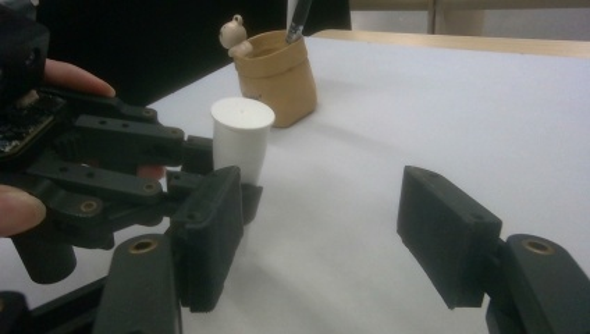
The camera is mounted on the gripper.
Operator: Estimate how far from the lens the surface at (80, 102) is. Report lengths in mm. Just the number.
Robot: 152
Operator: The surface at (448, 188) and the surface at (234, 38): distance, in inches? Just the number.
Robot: 10.4
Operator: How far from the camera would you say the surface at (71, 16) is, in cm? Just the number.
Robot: 40.2
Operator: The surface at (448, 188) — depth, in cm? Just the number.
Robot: 8.4
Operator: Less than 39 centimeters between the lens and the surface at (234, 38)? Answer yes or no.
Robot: yes
